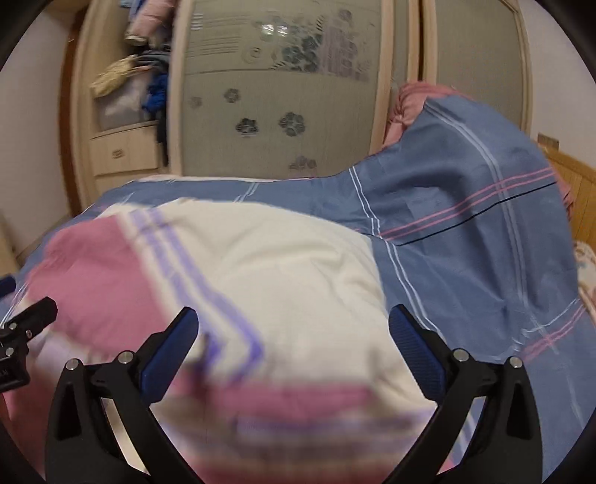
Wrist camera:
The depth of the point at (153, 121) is 731 millimeters.
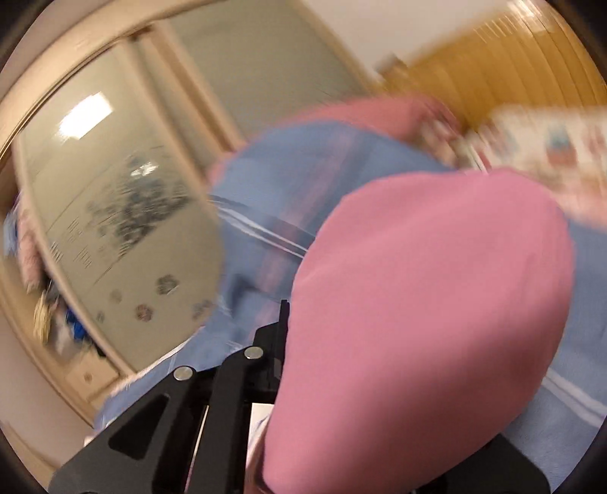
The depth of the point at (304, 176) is 344 millimeters.
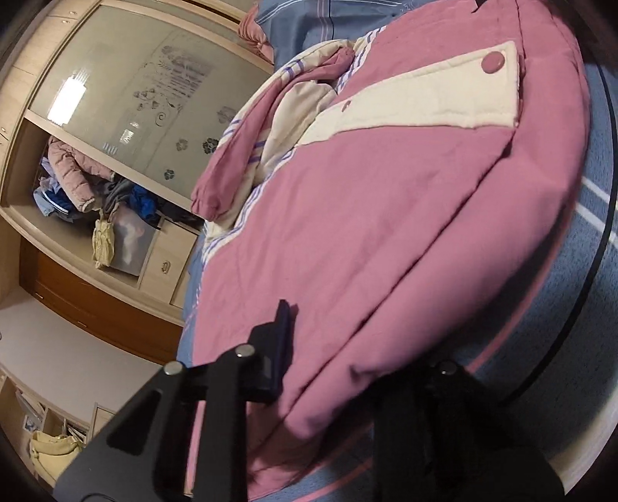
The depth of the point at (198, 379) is 68 millimeters.
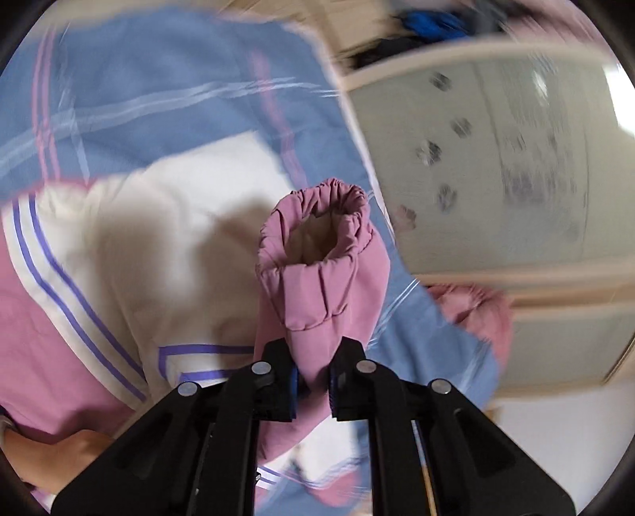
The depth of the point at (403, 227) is 831 millimeters.
